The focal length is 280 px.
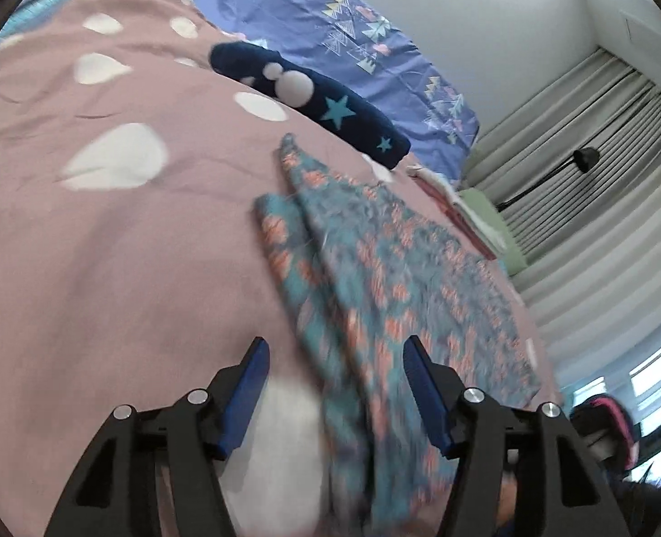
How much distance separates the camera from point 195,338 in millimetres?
103

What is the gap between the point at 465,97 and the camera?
1.165 m

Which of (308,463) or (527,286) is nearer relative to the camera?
(308,463)

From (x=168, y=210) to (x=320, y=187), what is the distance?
0.400 ft

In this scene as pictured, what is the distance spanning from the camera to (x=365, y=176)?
1.078 feet

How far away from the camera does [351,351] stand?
0.135 m

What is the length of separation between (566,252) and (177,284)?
5.081 ft

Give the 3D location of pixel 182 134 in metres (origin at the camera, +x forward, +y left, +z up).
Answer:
(0.166, 0.109, 0.098)

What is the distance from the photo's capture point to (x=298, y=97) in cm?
39.1

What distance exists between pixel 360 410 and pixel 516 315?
0.592 meters

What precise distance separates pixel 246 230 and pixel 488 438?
15.1cm

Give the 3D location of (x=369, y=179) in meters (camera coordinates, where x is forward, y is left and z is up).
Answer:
(0.336, -0.048, 0.112)

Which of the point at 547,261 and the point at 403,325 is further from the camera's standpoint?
the point at 547,261

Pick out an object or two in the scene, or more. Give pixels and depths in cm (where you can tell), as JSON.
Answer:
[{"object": "black lamp", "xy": [585, 159]}, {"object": "pink bedspread", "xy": [115, 249], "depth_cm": 9.6}]

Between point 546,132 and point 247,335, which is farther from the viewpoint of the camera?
point 546,132

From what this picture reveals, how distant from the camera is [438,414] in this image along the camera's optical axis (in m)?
0.071

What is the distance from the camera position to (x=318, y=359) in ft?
0.425

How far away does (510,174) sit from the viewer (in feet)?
4.487
